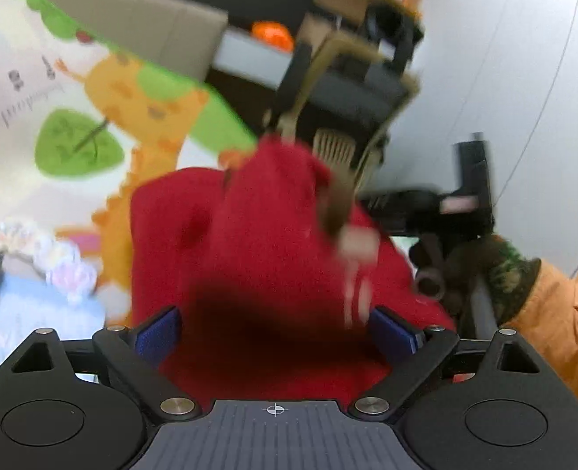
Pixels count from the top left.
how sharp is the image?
pretty blurry and soft
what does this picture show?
a crumpled red cloth in front of a black two-fingered gripper, with another black device held by a hand on the right.
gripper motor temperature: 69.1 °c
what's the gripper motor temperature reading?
69.1 °c
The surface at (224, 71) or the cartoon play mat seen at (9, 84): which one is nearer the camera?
the cartoon play mat seen at (9, 84)
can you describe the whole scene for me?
a bunched-up piece of red fabric fills the middle, with the two black fingers of the gripper in front of it. on the right a hand is holding a black device next to the fabric. behind it there's a white surface printed with colorful cartoon shapes, plus what looks like a chair and a plain pale wall or floor.
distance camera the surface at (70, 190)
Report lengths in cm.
30.5 cm
